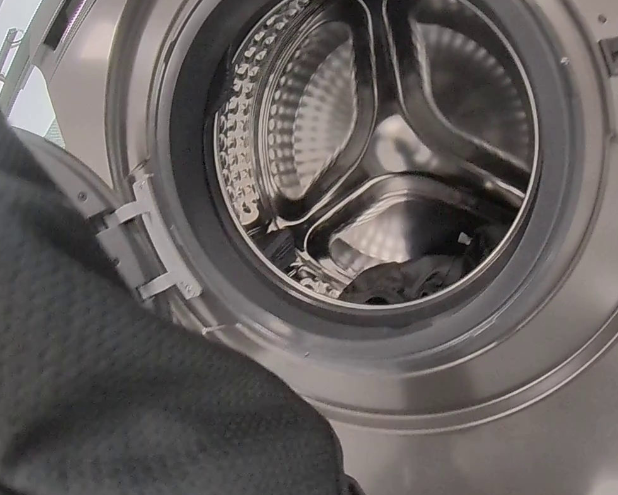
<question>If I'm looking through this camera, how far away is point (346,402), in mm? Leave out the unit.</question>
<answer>275</answer>
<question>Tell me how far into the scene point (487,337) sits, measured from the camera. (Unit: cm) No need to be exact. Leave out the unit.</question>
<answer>20</answer>
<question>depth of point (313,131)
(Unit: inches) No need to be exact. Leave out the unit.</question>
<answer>21</answer>
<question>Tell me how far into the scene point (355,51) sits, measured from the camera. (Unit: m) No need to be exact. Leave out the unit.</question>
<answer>0.46</answer>
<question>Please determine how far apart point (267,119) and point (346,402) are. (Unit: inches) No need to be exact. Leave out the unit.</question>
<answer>18</answer>
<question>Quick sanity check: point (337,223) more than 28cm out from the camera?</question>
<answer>Yes</answer>
